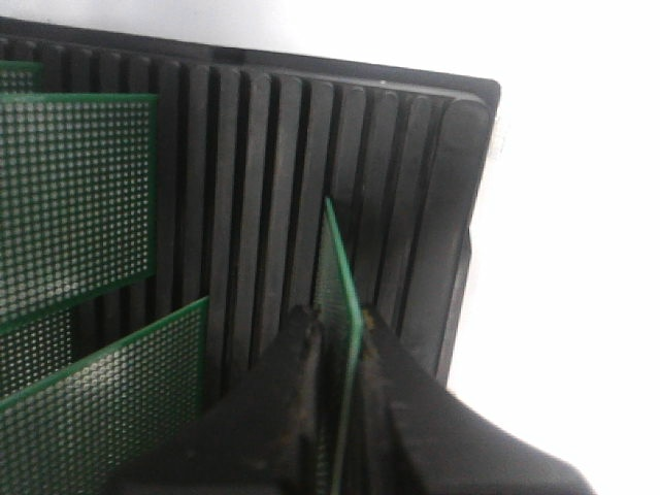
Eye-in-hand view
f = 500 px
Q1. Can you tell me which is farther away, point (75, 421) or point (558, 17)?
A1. point (558, 17)

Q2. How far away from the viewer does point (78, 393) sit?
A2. ~13.6 cm

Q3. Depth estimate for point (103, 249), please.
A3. ~15.4 cm

